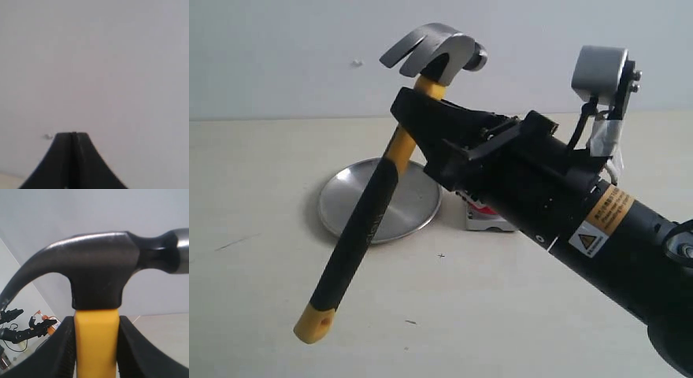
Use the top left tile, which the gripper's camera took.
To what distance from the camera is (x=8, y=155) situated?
68.7 centimetres

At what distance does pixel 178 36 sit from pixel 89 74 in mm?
236

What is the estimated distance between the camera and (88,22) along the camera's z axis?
64.5cm

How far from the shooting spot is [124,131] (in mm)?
736

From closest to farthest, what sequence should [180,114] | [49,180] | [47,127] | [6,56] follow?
[49,180] < [6,56] < [47,127] < [180,114]

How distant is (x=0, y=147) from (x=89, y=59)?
11.91 inches

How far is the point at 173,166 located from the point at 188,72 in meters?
0.26

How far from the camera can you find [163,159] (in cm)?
78.1

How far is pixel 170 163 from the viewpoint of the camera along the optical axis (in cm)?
78.9

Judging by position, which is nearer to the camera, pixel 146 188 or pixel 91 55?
pixel 91 55

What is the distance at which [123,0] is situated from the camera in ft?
2.13

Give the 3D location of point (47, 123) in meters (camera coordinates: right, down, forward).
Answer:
(-0.117, 0.072, 0.687)

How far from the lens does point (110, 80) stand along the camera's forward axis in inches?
27.27

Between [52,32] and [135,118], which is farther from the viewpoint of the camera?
[135,118]

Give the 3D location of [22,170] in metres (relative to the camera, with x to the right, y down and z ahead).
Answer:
(-0.182, 0.189, 0.705)

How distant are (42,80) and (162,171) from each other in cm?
40.8

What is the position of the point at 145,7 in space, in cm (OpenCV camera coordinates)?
(11.9, -20.5, 66.4)

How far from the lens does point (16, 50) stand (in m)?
0.63

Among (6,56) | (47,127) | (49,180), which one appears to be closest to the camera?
(49,180)

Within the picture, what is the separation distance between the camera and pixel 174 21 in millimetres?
688

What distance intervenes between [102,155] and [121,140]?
0.200ft

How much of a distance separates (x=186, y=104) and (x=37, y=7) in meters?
0.45
